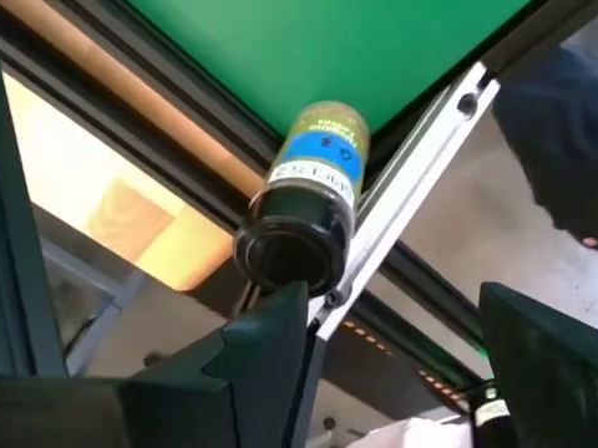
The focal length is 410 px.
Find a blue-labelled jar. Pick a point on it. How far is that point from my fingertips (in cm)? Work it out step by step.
Where the fingertips would meet: at (382, 298), depth ~ 11.0 cm
Blue-labelled jar: at (304, 187), depth ~ 15.9 cm
Forward = object depth - fingertip depth = 15.9 - 11.0 = 4.9 cm
Right of the fingertips ~ -2.6 cm
Down from the fingertips ~ -3.5 cm
Distance = sqrt(forward**2 + right**2 + down**2) = sqrt(4.9**2 + (-2.6)**2 + (-3.5)**2) = 6.6 cm
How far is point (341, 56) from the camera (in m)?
0.206
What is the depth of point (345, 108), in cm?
21.6
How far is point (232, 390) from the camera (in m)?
0.060
